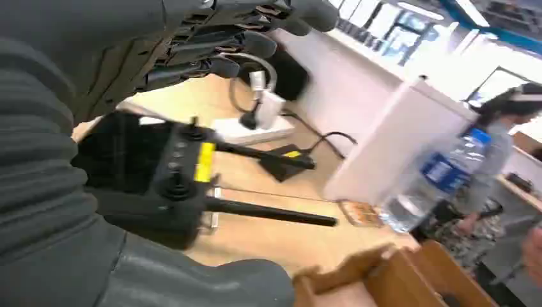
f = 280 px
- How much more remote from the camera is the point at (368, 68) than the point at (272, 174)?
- 12.5cm
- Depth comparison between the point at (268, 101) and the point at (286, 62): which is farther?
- The point at (286, 62)
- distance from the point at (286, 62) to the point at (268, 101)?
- 34.3cm
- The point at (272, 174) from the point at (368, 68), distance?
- 33.0cm
